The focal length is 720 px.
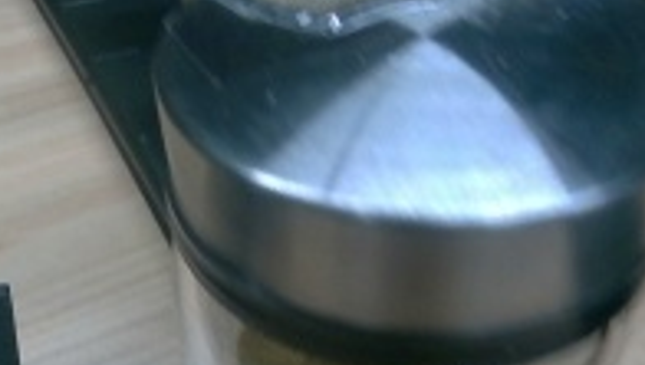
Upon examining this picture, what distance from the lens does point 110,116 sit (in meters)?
0.224

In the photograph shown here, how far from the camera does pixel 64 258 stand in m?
0.196

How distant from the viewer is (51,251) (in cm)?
19.8

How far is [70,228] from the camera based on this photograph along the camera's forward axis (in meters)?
0.205

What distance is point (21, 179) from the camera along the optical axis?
0.220 m

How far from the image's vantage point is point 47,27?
286mm

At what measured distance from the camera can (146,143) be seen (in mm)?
211

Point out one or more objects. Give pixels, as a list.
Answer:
- glass spice jar [412,340]
